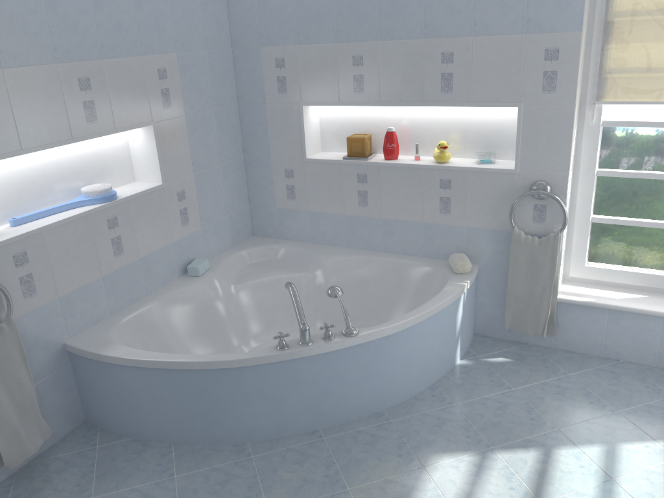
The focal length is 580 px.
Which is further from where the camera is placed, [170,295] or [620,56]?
[170,295]

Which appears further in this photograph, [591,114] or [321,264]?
[321,264]

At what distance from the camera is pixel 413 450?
2.51 metres

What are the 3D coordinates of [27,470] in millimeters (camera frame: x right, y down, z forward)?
(-1342, 976, 2534)

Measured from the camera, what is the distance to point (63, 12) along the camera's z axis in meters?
2.48

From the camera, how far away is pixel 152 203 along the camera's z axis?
3.07 metres

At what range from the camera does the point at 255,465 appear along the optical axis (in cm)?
248

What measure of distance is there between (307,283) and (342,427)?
1.05m

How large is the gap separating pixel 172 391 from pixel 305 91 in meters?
1.86

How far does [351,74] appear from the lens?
322 centimetres

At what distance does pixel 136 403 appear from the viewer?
2.61 m

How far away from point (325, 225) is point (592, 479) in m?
2.03

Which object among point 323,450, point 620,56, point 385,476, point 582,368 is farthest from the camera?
point 582,368

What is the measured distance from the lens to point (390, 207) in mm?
3394

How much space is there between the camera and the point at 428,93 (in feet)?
10.0

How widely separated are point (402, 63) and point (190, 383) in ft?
6.38

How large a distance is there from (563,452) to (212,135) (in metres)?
2.51

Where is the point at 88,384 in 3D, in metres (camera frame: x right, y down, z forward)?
(-1.15, 0.64, 2.71)

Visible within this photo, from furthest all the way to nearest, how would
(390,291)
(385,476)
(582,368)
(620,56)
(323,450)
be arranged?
(390,291) → (582,368) → (620,56) → (323,450) → (385,476)

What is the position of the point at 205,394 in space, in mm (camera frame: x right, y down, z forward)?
(-554, 640, 2528)

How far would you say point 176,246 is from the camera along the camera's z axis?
129 inches

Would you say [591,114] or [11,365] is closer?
[11,365]

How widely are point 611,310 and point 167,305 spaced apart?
2.35 metres
